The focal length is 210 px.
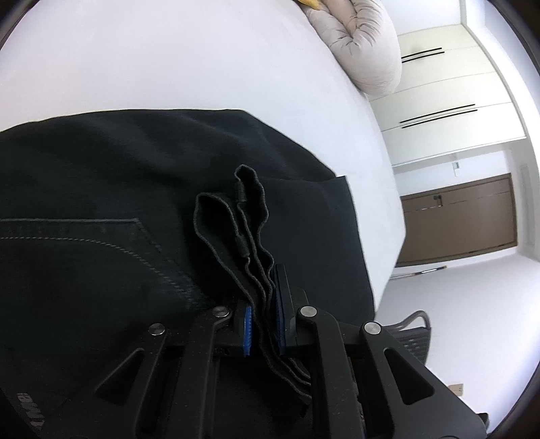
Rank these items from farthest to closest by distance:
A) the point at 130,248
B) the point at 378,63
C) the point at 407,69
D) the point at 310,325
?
1. the point at 407,69
2. the point at 378,63
3. the point at 130,248
4. the point at 310,325

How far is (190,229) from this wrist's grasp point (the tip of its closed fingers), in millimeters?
56

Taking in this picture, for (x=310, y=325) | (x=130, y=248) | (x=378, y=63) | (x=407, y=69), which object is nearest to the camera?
(x=310, y=325)

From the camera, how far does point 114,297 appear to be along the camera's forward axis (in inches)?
3.66

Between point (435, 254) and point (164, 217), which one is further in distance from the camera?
point (435, 254)

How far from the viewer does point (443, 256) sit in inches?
80.19

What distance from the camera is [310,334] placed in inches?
2.94

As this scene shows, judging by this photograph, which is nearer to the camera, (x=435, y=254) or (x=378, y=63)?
(x=378, y=63)

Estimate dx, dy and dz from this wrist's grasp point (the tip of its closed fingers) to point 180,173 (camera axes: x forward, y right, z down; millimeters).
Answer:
(5, -58, -66)

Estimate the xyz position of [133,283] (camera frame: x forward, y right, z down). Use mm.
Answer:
(102, -77, 38)

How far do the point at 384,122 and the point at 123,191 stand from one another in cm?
259.0

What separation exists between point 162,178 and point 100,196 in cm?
4.5

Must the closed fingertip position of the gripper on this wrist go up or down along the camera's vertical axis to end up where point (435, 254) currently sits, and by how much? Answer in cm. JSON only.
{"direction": "down", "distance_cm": 44.1}

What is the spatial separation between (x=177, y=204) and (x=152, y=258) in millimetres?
39

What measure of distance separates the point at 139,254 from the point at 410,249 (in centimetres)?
305.8

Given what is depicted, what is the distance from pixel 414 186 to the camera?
7.189 feet

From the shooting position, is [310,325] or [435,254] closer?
[310,325]

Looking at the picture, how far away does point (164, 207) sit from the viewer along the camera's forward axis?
0.127m

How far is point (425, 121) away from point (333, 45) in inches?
67.36

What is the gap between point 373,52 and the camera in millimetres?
706

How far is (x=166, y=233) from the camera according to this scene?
12.3cm

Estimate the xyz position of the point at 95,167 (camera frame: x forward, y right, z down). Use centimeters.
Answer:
(9.8, -10.6, -3.2)

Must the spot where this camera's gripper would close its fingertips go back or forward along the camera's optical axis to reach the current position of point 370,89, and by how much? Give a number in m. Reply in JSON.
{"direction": "forward", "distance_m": 0.869}

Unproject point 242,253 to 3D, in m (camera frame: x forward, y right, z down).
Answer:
(0.125, -0.013, 0.021)

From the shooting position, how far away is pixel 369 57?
734 mm

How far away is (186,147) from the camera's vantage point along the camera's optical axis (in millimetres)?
142
